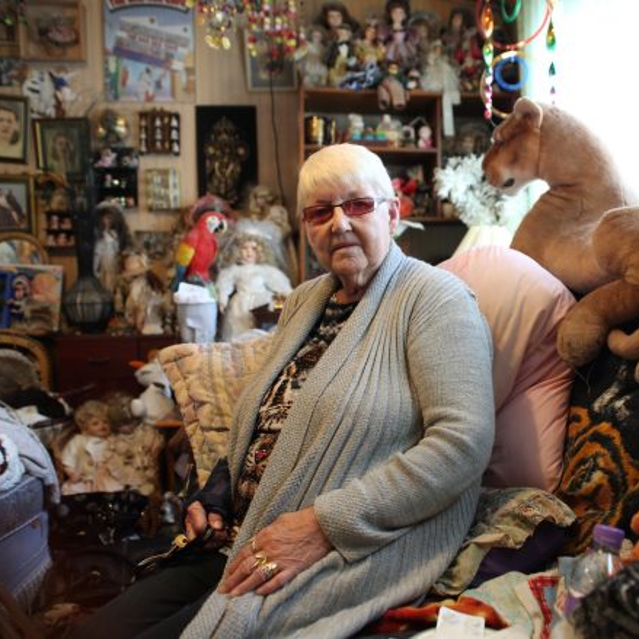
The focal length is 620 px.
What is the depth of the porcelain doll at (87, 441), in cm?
254.3
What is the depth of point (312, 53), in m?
3.10
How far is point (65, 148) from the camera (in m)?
3.28
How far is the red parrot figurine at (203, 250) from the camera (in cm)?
295.5
